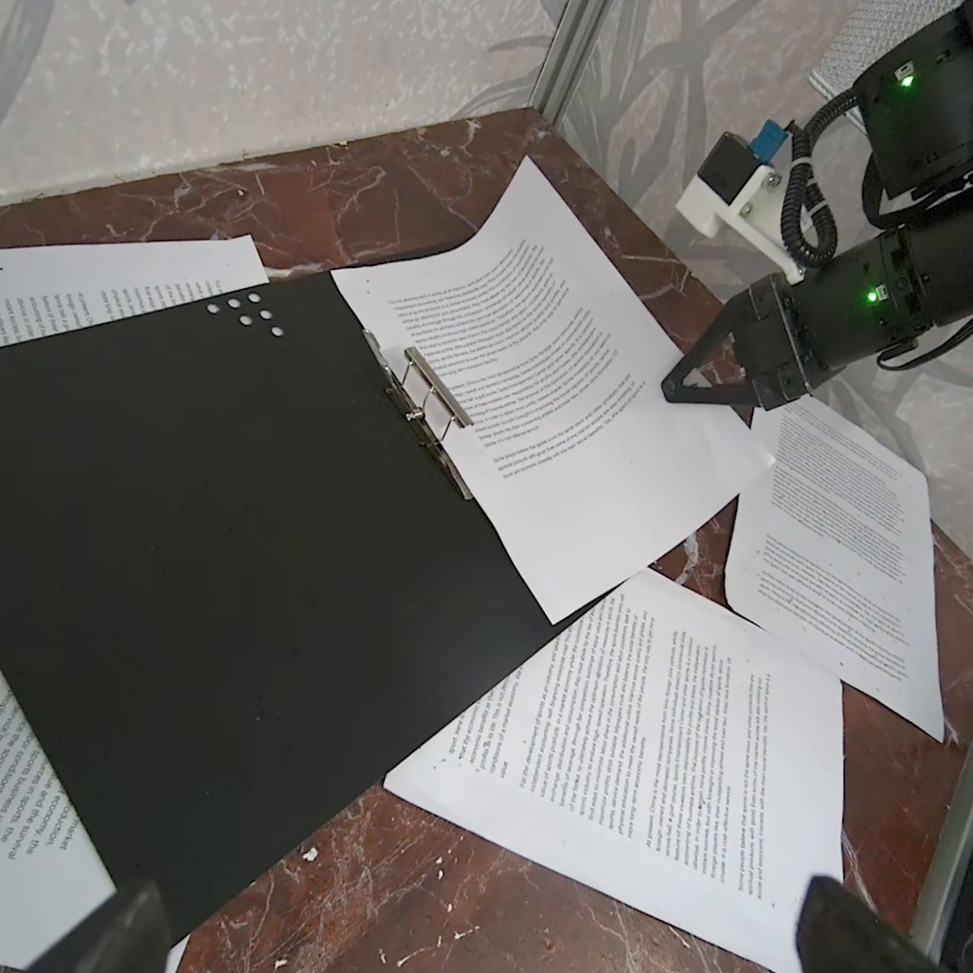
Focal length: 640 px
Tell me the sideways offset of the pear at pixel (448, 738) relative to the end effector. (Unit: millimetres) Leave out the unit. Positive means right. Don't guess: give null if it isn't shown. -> null
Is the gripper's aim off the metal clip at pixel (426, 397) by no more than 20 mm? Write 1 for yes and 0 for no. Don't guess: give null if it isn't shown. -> 0
